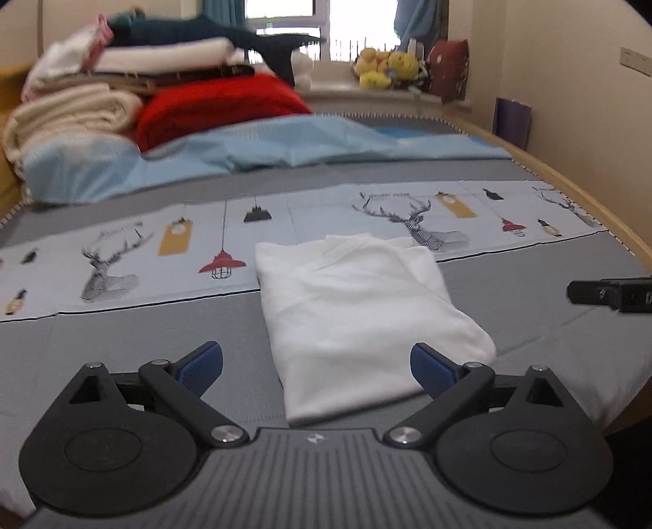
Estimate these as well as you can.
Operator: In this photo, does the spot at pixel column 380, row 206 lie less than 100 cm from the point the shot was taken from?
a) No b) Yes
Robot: b) Yes
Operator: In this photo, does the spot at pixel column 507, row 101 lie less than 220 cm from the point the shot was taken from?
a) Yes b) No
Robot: a) Yes
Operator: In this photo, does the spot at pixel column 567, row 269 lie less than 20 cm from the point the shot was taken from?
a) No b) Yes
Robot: a) No
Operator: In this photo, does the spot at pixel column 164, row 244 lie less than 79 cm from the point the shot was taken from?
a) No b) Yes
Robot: b) Yes
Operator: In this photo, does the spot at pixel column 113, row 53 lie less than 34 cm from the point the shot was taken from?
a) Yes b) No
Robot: b) No
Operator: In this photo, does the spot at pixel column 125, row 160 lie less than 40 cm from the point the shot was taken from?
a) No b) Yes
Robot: a) No
